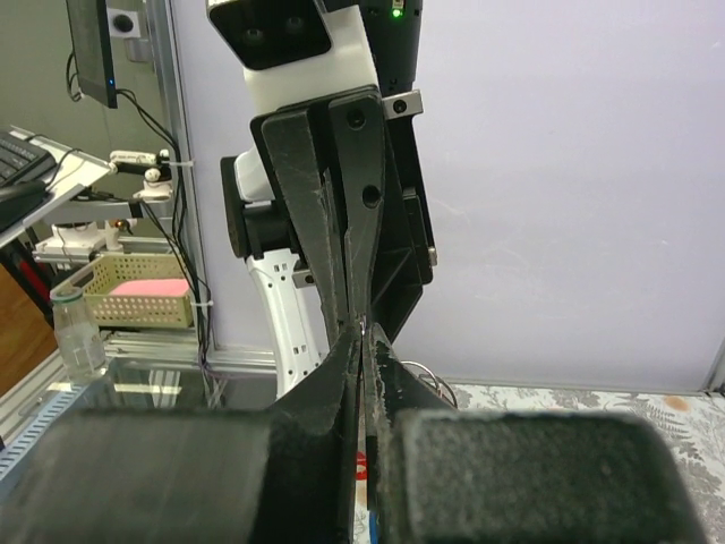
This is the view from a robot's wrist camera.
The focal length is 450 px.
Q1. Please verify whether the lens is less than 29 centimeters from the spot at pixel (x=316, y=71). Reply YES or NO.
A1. YES

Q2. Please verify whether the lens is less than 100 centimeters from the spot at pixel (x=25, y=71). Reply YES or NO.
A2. NO

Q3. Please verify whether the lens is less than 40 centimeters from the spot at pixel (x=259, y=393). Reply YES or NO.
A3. NO

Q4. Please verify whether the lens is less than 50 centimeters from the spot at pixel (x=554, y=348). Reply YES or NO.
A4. NO

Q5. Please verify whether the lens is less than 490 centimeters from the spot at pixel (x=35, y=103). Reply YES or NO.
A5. YES

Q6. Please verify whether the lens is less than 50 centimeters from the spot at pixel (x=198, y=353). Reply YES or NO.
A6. NO

